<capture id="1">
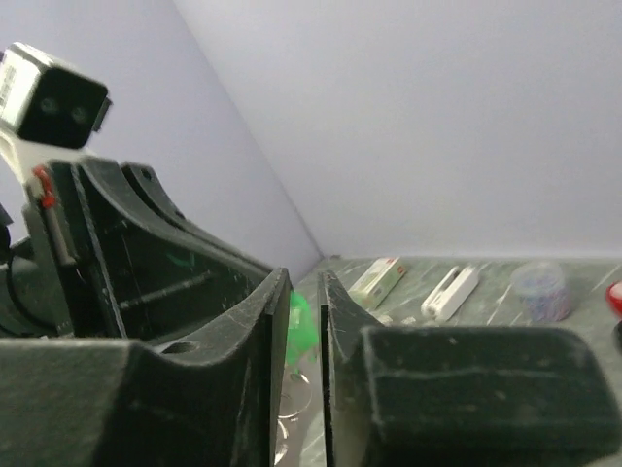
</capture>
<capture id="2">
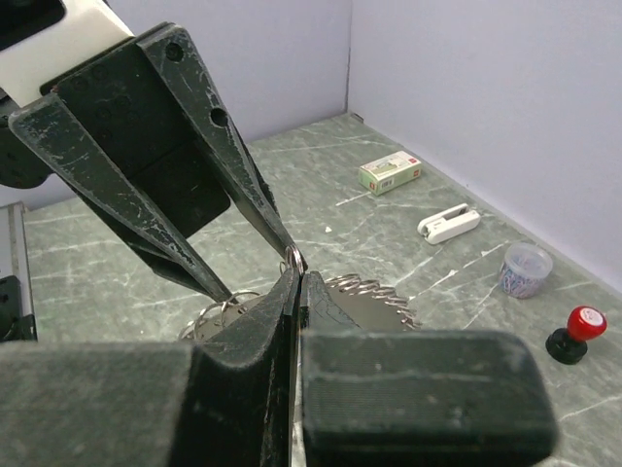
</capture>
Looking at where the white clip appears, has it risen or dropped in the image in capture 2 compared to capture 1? Risen
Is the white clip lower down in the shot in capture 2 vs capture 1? No
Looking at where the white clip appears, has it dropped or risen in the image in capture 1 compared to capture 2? Dropped
